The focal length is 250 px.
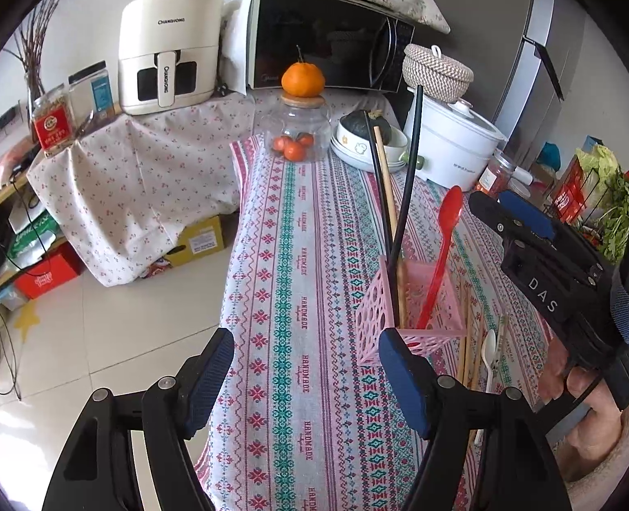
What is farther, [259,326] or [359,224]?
[359,224]

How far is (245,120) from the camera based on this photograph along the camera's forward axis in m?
0.526

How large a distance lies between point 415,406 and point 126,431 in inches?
3.94

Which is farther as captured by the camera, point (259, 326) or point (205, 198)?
point (205, 198)

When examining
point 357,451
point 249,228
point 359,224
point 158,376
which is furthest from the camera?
point 158,376

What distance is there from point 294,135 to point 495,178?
0.441 meters

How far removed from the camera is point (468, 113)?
0.426 metres

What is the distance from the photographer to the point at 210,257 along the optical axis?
684 mm

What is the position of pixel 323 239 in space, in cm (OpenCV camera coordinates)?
(1.2, -2.3, 35.5)

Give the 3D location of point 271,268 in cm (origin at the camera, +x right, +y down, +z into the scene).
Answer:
(-5.4, 1.7, 31.3)

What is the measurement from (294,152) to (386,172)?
32.2cm

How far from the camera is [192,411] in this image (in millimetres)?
60

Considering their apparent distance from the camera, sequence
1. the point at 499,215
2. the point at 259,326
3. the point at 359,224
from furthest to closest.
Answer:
the point at 359,224 > the point at 259,326 > the point at 499,215

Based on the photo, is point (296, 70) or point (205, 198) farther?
point (205, 198)

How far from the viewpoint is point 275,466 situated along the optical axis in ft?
0.553

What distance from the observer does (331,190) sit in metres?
0.435

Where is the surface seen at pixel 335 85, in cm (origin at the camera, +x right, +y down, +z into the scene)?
(5.8, -43.7, 53.6)

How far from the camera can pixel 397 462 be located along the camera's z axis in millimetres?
181

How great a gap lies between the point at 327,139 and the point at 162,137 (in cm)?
37.3

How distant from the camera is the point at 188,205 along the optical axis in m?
0.580

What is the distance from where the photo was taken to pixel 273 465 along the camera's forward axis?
16.9 cm

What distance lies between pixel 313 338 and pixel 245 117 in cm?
52.1

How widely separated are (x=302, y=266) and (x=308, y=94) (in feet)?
1.053
